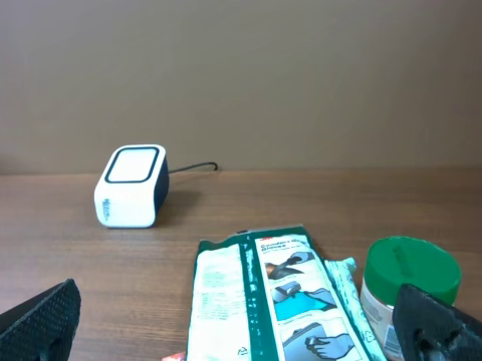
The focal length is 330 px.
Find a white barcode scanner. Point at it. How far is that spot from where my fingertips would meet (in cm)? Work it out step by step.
Where the fingertips would meet: at (236, 298), depth ≈ 9.5 cm
White barcode scanner: at (132, 190), depth ≈ 45.7 cm
Ahead = object depth - fingertip depth = 45.7 - 9.5 = 36.2 cm
Right of the fingertips ≈ -14.7 cm
Down from the fingertips ≈ -2.0 cm
Distance = sqrt(ahead^2 + right^2 + down^2) = sqrt(36.2^2 + (-14.7)^2 + (-2.0)^2) = 39.1 cm
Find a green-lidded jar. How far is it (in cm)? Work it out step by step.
Position in the image: (406, 260)
Edge pixels: (369, 321), (437, 246)
Size in pixels = sqrt((437 - 369)^2 + (321 - 246)^2) = 101 px
Actual size ≈ 8.2 cm
Depth = focal length * actual size / size in pixels = 330 * 8.2 / 101 = 26.8 cm
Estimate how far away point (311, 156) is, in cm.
61.5
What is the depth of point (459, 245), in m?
0.393
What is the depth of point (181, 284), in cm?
36.5
